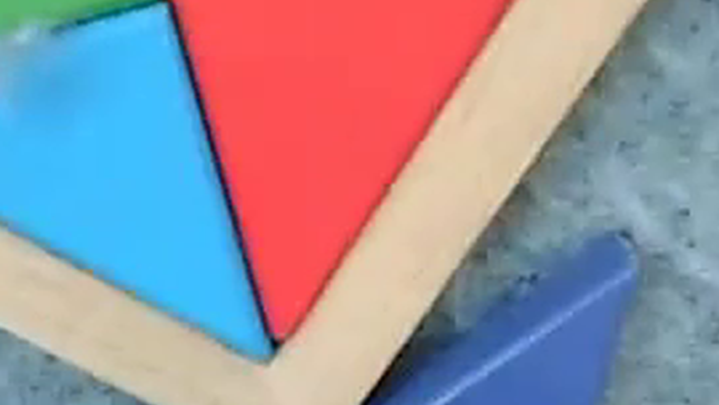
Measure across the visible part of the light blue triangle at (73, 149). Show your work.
Actual size ≈ 2.4 cm
Opposite edges: (28, 236), (150, 5)
Size in pixels = √((150 - 28)² + (236 - 5)²) = 261 px
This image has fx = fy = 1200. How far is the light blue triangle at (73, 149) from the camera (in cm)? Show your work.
Depth = focal length × actual size / size in pixels = 1200 × 2.4 / 261 = 11.0 cm
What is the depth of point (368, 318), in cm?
11.4
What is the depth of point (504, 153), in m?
0.107
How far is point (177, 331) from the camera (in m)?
0.115
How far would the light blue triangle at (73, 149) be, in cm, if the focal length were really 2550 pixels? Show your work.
Depth = focal length × actual size / size in pixels = 2550 × 2.4 / 261 = 23.4 cm
